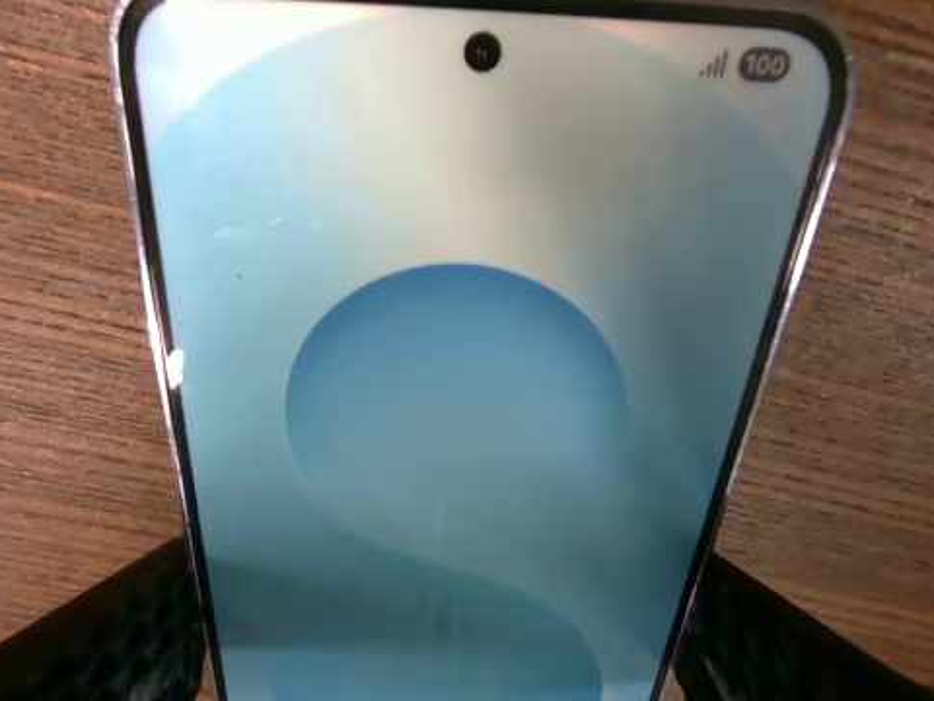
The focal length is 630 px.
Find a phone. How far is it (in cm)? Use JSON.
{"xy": [479, 195], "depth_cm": 6.7}
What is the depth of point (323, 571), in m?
0.090
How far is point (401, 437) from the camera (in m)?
0.080
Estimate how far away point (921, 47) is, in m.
0.068
